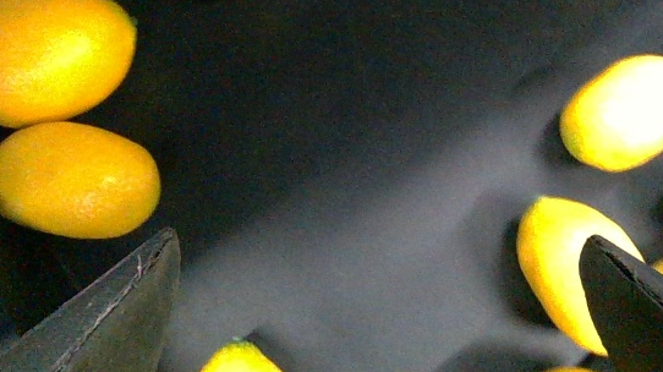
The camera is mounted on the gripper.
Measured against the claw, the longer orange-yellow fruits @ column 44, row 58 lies left.
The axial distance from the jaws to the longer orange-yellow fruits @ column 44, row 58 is 0.132 m.
